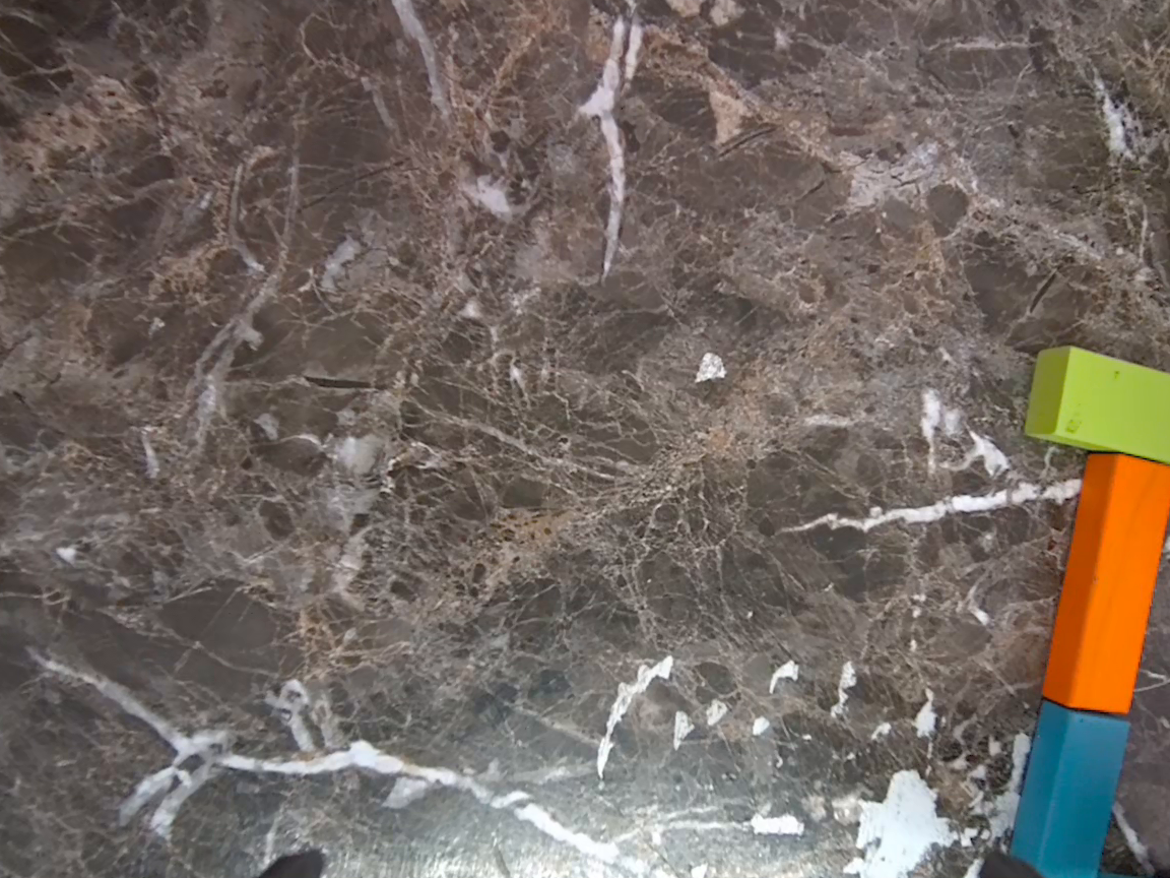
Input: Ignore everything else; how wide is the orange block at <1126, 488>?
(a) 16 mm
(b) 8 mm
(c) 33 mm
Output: (c)
